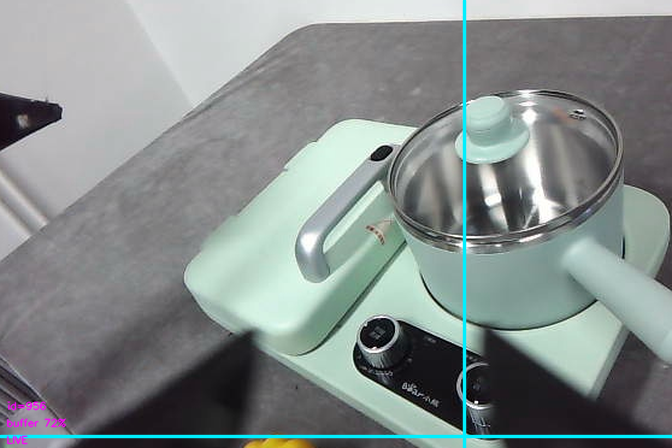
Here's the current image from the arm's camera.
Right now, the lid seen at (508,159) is 26.6 centimetres from the gripper tips.
